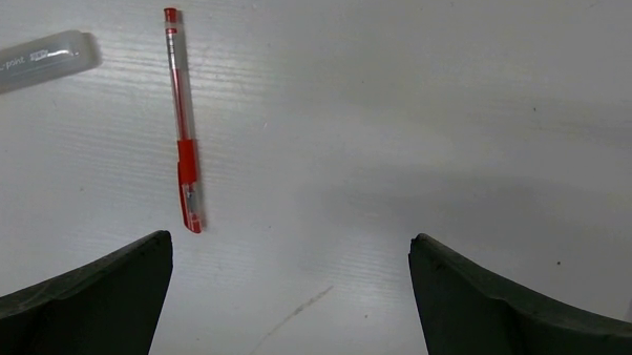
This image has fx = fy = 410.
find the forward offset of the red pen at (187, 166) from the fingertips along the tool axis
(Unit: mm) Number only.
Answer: 111
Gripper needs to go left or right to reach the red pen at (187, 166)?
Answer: left
